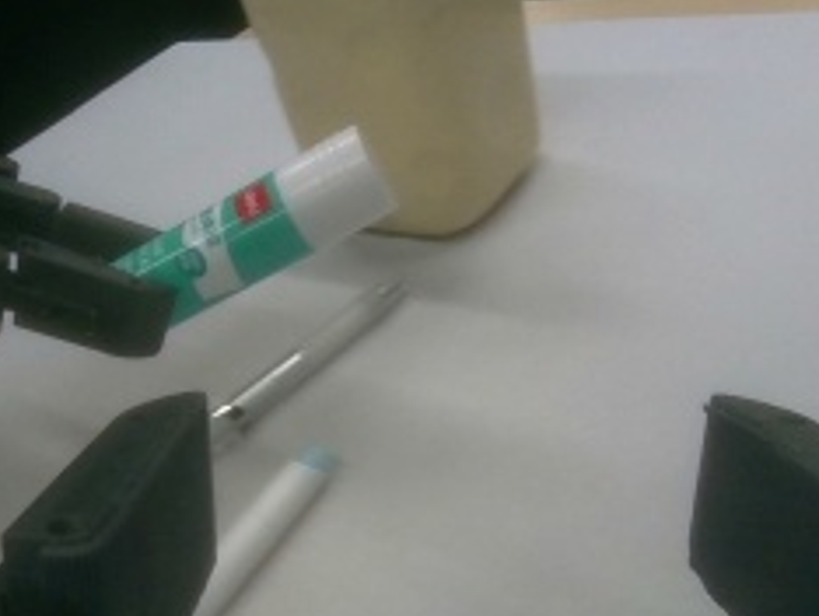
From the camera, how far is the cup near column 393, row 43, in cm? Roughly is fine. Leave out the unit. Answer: 26
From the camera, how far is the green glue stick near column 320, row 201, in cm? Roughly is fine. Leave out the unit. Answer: 20
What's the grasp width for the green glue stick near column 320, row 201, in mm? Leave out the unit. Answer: 25
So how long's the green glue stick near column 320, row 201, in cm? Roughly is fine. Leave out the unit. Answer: 7
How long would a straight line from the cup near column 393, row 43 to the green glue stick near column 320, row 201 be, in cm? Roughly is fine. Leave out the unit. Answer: 9
